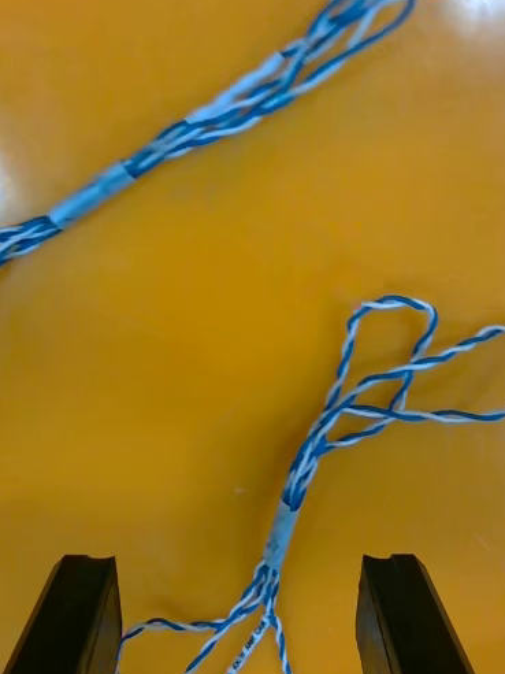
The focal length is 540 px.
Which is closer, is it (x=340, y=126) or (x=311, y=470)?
(x=340, y=126)

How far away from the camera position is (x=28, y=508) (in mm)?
144

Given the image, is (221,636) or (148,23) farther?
(221,636)

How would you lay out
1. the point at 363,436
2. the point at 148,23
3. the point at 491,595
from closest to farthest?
the point at 148,23, the point at 363,436, the point at 491,595

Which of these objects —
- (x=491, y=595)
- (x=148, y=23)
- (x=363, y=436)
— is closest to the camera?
(x=148, y=23)

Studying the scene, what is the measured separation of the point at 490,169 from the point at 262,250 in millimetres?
53

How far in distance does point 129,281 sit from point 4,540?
3.23 inches

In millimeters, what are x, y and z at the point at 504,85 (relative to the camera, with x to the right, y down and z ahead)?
(53, -53, 111)

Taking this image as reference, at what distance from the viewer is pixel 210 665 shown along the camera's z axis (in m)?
0.164

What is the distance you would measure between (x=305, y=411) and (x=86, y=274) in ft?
0.203

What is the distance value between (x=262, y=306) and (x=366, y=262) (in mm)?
26

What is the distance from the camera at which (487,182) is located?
0.118 meters

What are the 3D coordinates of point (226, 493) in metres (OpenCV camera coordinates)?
(-0.007, 0.041, 0.143)

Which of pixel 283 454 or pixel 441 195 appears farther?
pixel 283 454

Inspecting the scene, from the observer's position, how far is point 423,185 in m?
0.117

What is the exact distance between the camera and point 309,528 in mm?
148

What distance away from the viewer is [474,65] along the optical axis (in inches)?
4.30

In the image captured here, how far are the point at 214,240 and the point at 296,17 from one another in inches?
1.90

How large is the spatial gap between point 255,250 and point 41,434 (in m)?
0.071

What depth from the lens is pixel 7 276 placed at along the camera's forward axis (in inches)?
4.81

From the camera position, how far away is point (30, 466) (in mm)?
139

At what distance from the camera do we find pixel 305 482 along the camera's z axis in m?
0.138

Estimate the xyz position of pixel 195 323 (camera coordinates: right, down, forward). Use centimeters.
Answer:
(-1.4, -0.3, 12.7)
